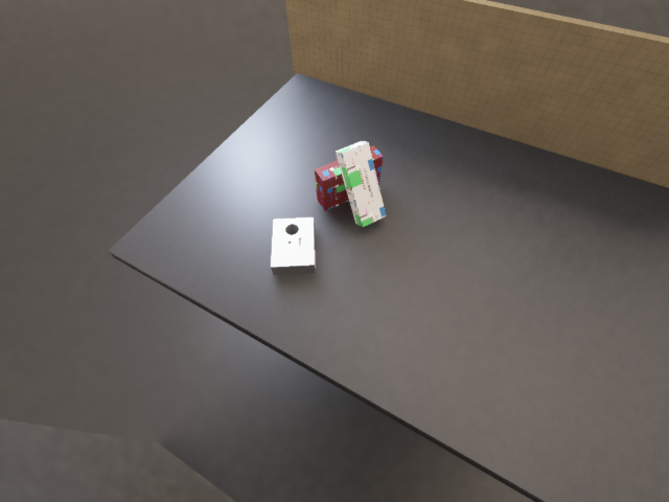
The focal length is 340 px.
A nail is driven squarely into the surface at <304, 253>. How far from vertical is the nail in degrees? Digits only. 0
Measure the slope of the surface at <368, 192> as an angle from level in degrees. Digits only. 56
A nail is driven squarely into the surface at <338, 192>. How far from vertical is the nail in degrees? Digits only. 90
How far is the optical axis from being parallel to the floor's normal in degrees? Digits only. 33
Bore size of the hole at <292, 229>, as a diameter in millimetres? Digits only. 27
